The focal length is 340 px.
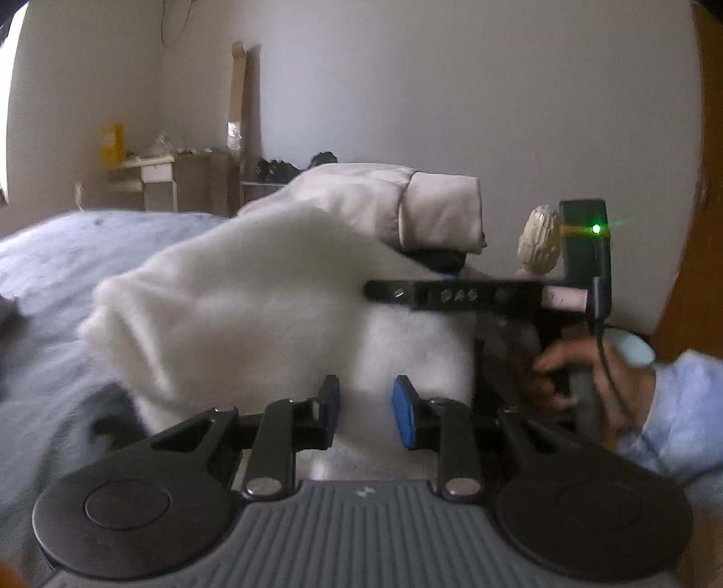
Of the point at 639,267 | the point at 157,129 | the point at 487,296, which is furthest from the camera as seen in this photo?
the point at 157,129

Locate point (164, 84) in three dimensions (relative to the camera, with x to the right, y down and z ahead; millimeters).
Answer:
(-1415, -1582, 1665)

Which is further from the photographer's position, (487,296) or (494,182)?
(494,182)

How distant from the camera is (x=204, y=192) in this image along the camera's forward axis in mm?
1650

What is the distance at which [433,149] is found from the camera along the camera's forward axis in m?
1.48

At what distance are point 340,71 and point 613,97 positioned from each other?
140.4 centimetres

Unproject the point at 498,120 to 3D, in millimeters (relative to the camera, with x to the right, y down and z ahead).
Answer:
(629, -885, 1324)

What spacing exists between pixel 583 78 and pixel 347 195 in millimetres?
1606

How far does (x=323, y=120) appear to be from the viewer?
1556 millimetres

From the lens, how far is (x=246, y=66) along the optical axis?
4.898 ft

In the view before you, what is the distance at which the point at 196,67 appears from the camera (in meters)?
1.57

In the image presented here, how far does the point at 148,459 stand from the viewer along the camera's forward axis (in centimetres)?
6.0

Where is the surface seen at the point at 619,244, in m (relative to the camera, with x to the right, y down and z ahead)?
(1.313, -0.333, 1.352)

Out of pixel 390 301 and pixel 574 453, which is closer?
pixel 574 453

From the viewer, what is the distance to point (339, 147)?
160.2 cm

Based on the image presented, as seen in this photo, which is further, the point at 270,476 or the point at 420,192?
the point at 420,192

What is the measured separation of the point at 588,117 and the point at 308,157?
4.831 ft

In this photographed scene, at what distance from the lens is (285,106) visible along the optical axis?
1.57 meters

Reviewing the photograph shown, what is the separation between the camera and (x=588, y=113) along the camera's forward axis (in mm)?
1151

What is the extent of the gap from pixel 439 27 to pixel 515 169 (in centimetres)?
81.5

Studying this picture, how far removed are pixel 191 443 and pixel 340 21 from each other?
6.410ft

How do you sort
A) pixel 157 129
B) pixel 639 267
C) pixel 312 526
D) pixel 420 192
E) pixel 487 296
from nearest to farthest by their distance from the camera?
pixel 312 526, pixel 487 296, pixel 420 192, pixel 639 267, pixel 157 129

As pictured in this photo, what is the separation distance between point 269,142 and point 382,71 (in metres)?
0.74
